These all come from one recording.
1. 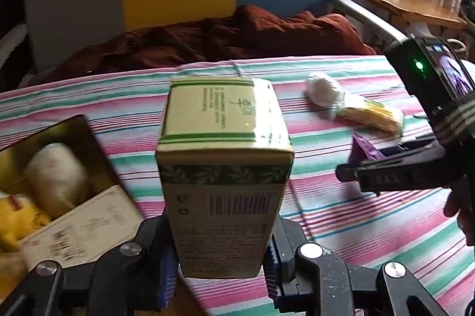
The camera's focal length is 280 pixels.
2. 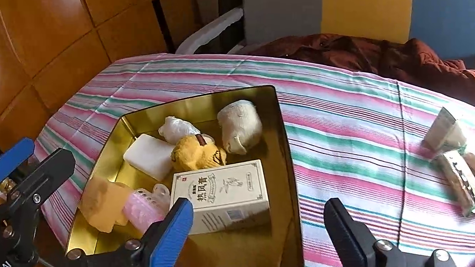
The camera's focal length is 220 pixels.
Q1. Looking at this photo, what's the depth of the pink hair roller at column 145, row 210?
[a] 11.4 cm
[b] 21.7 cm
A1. b

